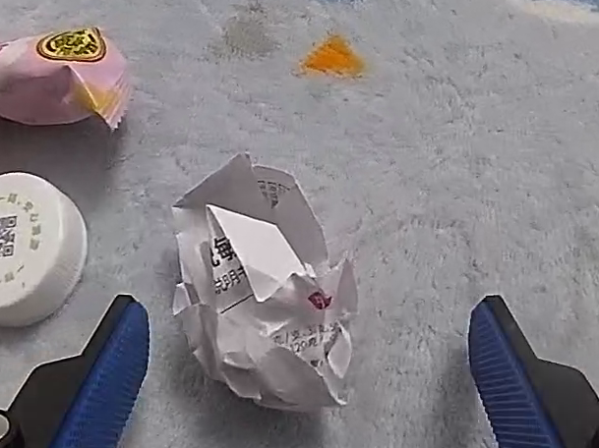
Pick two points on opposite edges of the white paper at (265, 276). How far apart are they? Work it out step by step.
True span ≈ 4.7 cm
Opposite edges: (265, 167), (265, 405)
Span in pixels = 405 − 167 = 238 px
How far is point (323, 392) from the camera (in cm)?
10.5
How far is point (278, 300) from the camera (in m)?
0.108
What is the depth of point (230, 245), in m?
0.112
